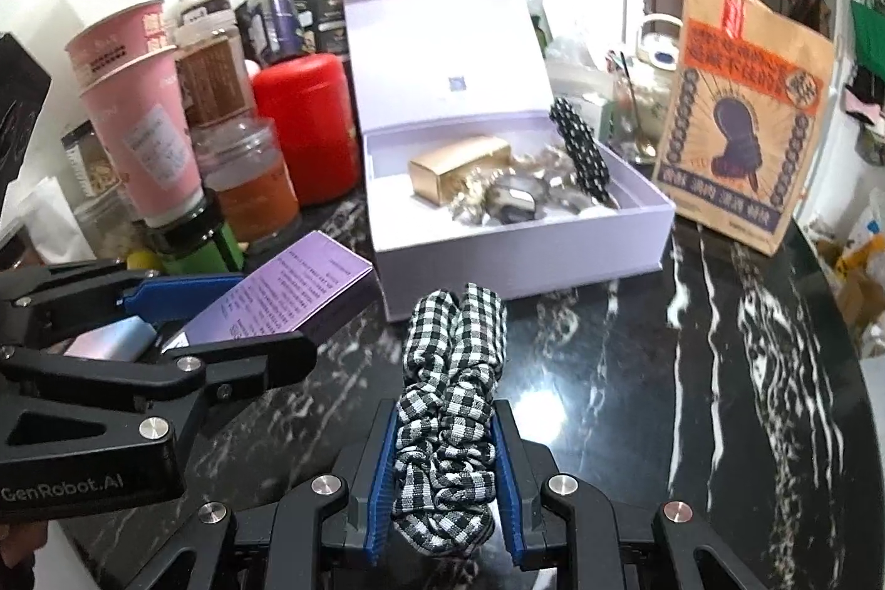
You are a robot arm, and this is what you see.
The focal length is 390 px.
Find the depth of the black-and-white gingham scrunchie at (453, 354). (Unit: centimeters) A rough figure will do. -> Depth: 12 cm.
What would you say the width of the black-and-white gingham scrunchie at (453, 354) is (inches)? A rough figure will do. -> That'd be about 1 in.
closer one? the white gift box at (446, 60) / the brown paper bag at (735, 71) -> Should be the brown paper bag.
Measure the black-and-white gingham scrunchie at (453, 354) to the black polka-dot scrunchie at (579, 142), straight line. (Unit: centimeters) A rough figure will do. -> That's roughly 26 cm.
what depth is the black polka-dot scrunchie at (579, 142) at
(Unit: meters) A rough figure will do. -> It's about 0.30 m away.
